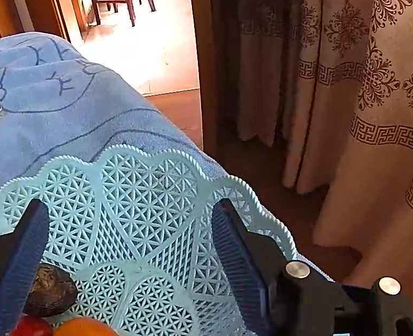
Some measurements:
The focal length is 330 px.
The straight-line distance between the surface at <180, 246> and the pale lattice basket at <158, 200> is 0.033m.
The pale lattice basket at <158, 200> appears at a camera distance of 0.211m.
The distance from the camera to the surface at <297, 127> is 0.941m.
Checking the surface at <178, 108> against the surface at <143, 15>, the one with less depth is the surface at <178, 108>.
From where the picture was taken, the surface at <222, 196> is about 0.189m away.
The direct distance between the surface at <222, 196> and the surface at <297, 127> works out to 0.806m.
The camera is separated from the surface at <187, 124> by 1.533m.
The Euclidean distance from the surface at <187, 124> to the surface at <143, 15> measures 1.579m.
